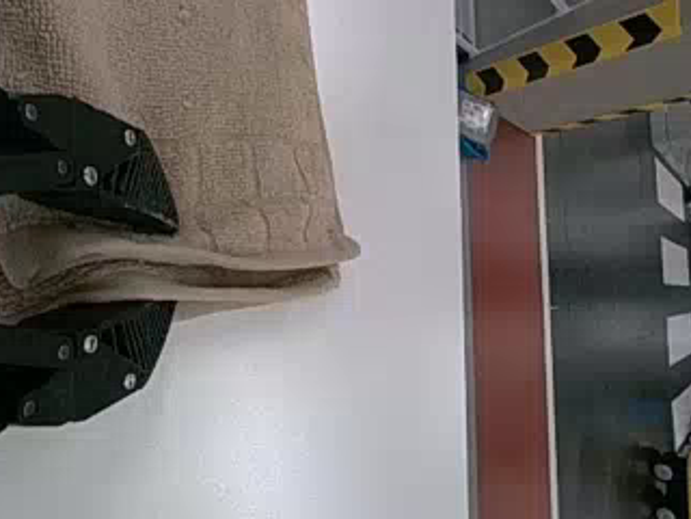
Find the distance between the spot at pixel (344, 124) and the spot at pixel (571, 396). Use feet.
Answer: ~10.5 feet.
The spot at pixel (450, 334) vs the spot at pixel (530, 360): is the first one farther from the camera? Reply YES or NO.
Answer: NO.
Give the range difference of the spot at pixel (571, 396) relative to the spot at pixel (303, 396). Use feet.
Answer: ~9.0 feet.
